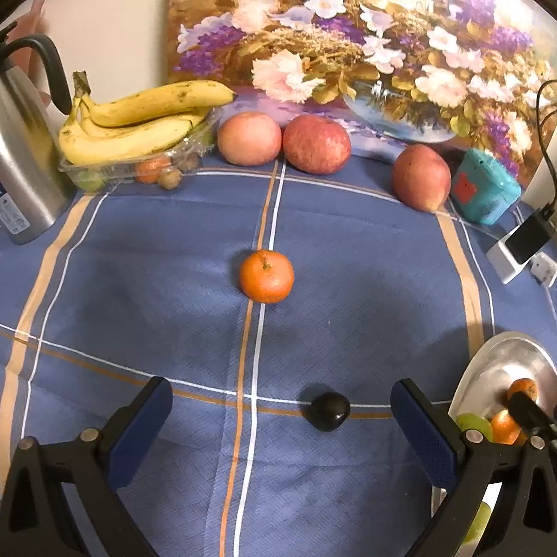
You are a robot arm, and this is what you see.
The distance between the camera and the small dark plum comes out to 5.8 inches.
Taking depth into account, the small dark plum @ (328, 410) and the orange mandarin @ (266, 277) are 3.8 inches apart.
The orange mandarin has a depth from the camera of 7.0 inches.
